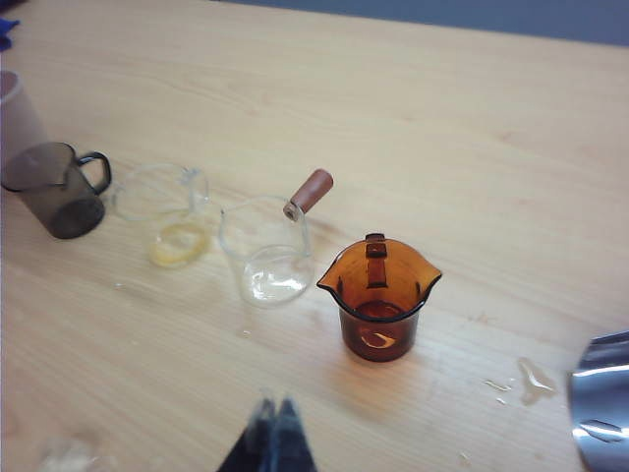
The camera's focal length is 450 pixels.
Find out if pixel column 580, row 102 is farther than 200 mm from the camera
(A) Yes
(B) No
(A) Yes
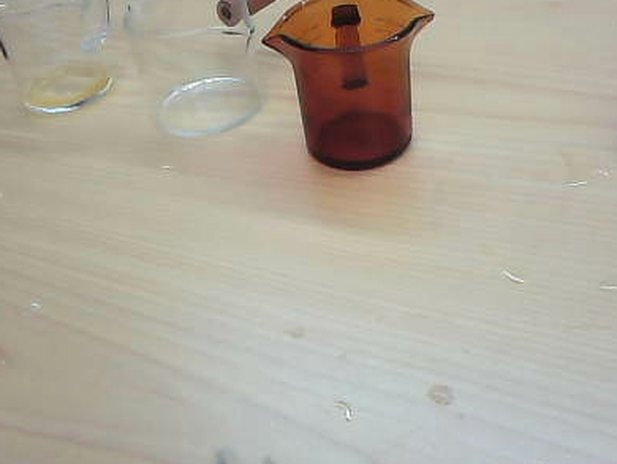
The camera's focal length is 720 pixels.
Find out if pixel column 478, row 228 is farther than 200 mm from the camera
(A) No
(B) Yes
(B) Yes
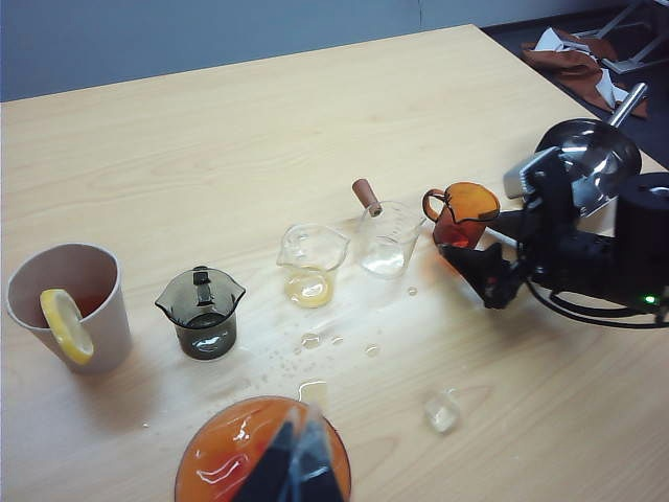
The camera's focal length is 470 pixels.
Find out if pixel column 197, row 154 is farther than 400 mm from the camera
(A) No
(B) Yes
(B) Yes
